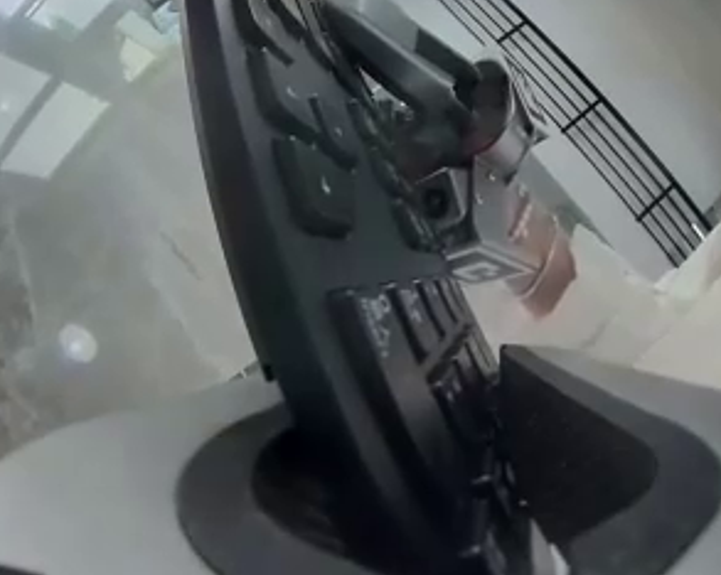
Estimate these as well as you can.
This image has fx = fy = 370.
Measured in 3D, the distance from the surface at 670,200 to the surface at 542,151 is one hundred eighty-three centimetres.
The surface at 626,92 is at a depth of three hundred thirty-one centimetres.
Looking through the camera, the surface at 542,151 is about three hundred seventy-four centimetres away.
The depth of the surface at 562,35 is three hundred thirty centimetres.
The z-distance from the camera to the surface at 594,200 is three hundred seventy-five centimetres.
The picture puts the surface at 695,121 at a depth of three hundred twenty-one centimetres.
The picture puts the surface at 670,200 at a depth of three hundred fifty-four centimetres.
